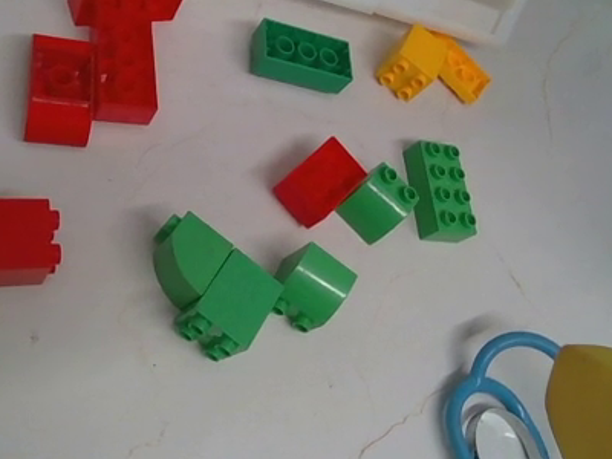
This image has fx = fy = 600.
Q: Does the red block located at [6, 248] need moving right or left to be centred horizontally in the frame?
A: Right.
Q: With the red block located at [6, 248] as the destination, does the green brick located at [291, 55] travel closer to the camera or farther from the camera?
A: Closer.
Q: The red lego located at [60, 83] is the goal: which vertical direction on screen gets the blue stethoscope located at [458, 427] there?
A: Up.
Q: Would a person carrying the red block located at [6, 248] over to the green brick located at [291, 55] have to move it toward the right or the left side of the photo?
A: Right.
Q: The blue stethoscope located at [458, 427] is fixed in place; which horizontal direction should the red lego located at [60, 83] be shifted to reach it?
A: Right.
